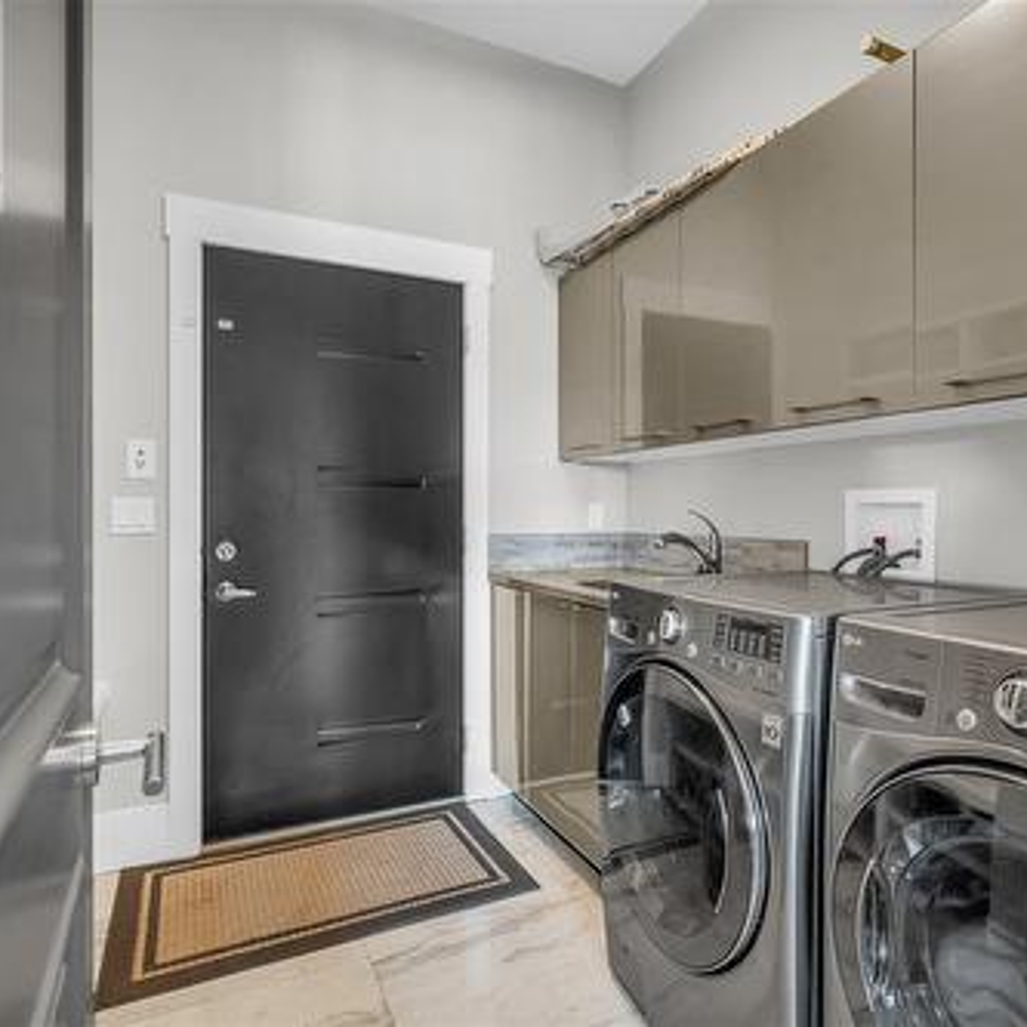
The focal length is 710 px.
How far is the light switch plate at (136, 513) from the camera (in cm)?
223.1
